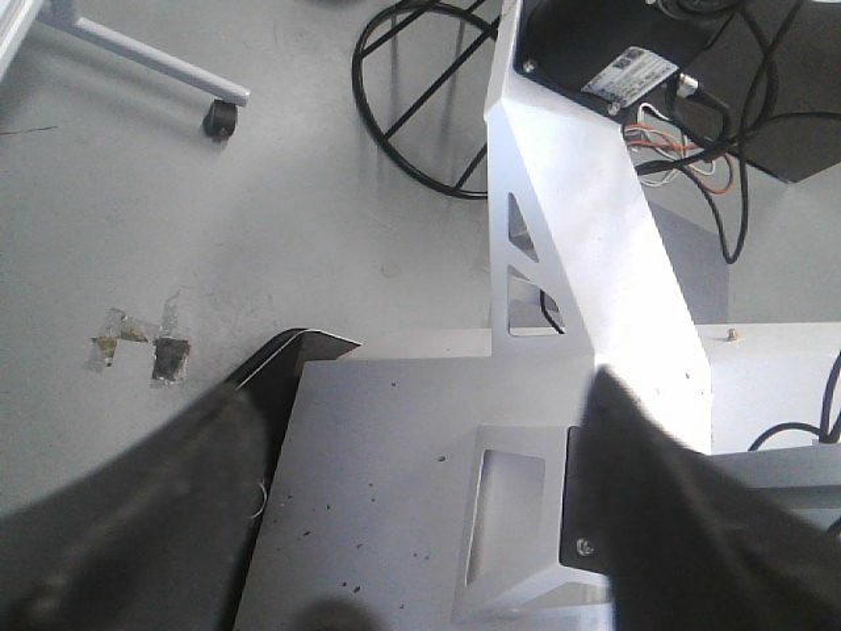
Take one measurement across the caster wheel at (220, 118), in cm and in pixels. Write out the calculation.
Real size ≈ 7.0 cm
Endpoints: (212, 136), (229, 102)
Size in the image = √((229 − 212)² + (136 − 102)²) = 38 px
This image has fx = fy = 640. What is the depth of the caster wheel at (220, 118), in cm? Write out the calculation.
Depth = focal length × real size / size in the image = 640 × 7.0 / 38 = 117.9 cm
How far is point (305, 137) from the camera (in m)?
1.280
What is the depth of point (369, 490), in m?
0.695
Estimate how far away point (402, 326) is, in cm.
125.4
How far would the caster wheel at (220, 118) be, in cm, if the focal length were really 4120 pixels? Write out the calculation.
Depth = focal length × real size / size in the image = 4120 × 7.0 / 38 = 758.9 cm
